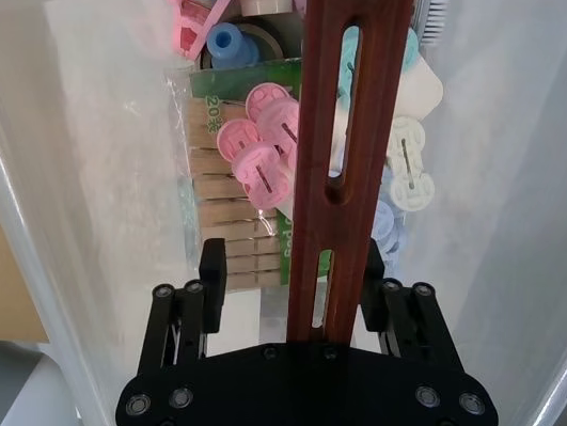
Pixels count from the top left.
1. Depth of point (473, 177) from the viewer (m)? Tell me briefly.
Along the camera's viewing axis, point (473, 177) is 0.283 metres out.
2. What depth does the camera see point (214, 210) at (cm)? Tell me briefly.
Point (214, 210) appears at a camera distance of 25.7 centimetres.
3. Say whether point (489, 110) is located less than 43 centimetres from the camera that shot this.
yes
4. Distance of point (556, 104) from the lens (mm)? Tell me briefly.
Point (556, 104) is at a depth of 256 millimetres.
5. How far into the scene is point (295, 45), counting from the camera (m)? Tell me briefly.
In camera coordinates, point (295, 45) has a depth of 0.232 metres.
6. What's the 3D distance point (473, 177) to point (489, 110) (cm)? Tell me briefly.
The 3D distance between point (473, 177) and point (489, 110) comes to 4.6 centimetres.
